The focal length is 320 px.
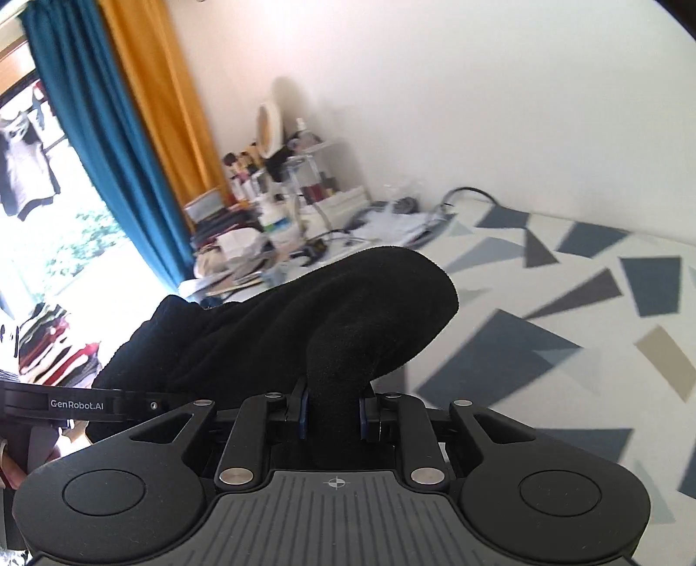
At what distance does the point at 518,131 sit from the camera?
434mm

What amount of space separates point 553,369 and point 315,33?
0.931 m

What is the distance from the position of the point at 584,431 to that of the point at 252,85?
1.366m

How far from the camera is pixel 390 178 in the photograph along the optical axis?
32.02 inches

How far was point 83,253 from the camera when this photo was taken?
191.8 cm

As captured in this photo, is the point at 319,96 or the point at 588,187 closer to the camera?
the point at 588,187

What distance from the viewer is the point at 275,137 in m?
0.961

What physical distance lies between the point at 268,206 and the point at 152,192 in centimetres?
69.4

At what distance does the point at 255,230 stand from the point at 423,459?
115.0 cm

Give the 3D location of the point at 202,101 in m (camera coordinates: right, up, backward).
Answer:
(-0.613, 0.961, -1.242)

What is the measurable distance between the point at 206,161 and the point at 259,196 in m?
0.526

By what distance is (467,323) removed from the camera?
36.1 cm

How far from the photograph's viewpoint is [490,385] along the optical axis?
0.894 ft

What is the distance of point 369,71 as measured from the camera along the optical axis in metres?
0.623

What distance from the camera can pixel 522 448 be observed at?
5.9 centimetres

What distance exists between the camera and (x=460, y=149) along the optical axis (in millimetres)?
573

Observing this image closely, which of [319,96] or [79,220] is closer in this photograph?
[319,96]

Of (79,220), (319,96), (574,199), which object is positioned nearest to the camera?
(574,199)

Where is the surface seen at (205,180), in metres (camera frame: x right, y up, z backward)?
(-0.586, 0.575, -1.364)

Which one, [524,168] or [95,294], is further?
[95,294]

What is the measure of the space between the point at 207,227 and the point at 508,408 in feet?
4.452

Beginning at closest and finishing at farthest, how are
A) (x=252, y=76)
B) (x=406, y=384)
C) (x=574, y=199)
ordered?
(x=406, y=384), (x=574, y=199), (x=252, y=76)

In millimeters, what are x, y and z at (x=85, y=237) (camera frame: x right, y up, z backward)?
(-1845, 499, -1905)
